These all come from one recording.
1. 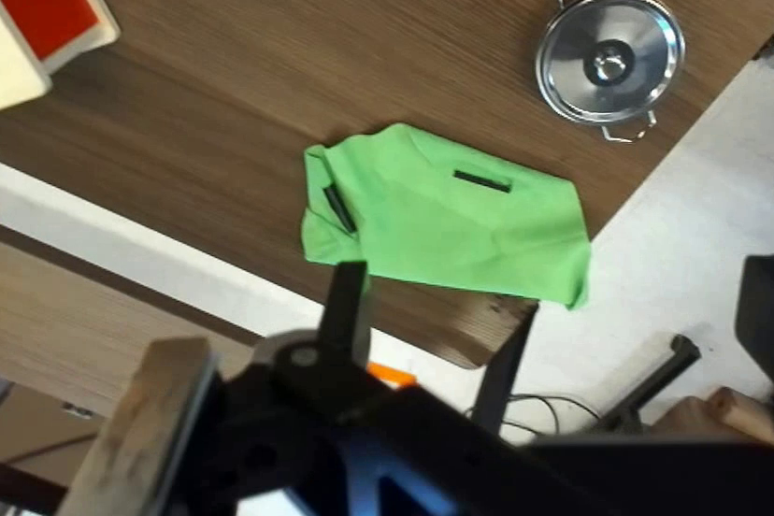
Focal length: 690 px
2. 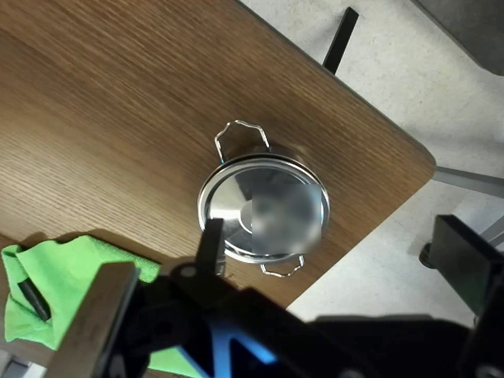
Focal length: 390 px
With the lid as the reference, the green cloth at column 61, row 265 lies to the left in the picture.
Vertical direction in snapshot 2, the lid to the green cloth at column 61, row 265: down.
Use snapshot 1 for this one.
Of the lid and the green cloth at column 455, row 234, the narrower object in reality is the lid.
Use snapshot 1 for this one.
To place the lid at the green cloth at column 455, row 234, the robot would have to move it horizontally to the left in the image.
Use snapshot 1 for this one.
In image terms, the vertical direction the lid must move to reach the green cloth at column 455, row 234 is down.
